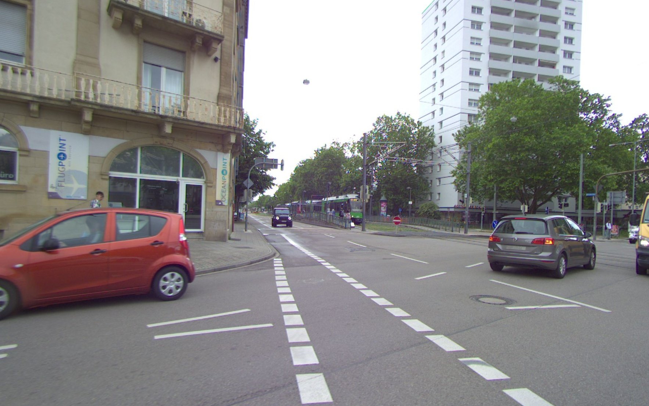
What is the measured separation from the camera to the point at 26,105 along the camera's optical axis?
11533mm

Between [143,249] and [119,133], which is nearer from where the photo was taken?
[143,249]

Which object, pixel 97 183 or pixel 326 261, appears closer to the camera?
pixel 326 261

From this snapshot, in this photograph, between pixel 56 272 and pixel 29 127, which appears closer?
pixel 56 272

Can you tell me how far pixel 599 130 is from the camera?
46952 mm

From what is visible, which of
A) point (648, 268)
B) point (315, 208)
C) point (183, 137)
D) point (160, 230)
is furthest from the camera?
point (315, 208)

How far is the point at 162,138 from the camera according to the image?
46.9 feet

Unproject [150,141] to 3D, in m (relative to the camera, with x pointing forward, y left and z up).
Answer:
(14.16, 6.81, 2.33)

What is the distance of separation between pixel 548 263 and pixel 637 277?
1.94 m

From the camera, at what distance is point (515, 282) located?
7828mm

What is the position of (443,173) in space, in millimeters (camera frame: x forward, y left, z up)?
(70956, -23164, 5457)

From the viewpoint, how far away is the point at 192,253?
21.2 ft

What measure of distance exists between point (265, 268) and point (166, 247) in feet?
10.9

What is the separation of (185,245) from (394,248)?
10137 millimetres

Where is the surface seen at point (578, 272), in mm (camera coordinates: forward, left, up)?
(9259, -6450, -1707)

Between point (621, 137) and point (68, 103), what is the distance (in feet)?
188

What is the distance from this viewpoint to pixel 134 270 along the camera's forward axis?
5.88 meters

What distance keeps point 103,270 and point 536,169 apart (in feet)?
176

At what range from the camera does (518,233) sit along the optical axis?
924 cm

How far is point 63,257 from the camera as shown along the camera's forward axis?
531 centimetres

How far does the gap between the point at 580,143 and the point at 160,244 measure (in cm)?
5128

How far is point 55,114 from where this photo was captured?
12246 millimetres

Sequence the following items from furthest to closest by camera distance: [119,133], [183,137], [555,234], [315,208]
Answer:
[315,208]
[183,137]
[119,133]
[555,234]
